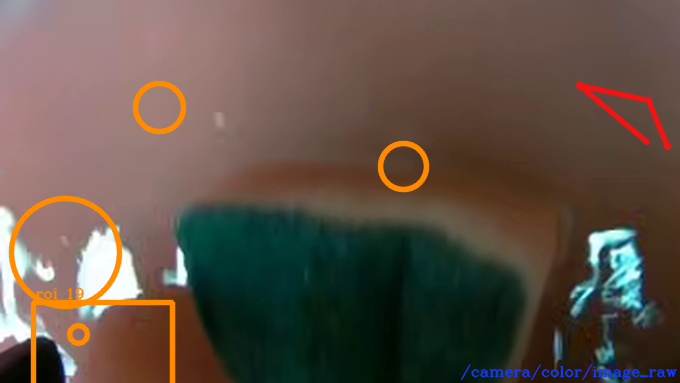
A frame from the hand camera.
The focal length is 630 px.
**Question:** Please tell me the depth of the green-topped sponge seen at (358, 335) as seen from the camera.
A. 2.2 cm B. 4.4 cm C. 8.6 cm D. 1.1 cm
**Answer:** C

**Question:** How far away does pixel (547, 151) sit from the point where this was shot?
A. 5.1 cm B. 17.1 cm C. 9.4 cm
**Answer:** C

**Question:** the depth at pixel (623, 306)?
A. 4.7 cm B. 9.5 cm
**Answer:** B

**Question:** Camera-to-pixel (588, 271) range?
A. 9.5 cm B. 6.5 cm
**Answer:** A

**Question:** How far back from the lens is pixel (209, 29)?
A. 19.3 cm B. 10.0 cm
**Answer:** B

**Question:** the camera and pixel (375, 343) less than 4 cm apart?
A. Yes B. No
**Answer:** B

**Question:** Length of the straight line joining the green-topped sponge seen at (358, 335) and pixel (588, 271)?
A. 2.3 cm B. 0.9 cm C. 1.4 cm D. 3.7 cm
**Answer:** D

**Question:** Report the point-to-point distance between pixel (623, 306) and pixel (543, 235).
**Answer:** 1.6 cm

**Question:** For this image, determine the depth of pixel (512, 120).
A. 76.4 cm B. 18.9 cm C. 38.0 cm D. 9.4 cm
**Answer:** D

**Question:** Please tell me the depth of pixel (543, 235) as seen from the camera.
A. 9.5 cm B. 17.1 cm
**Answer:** A

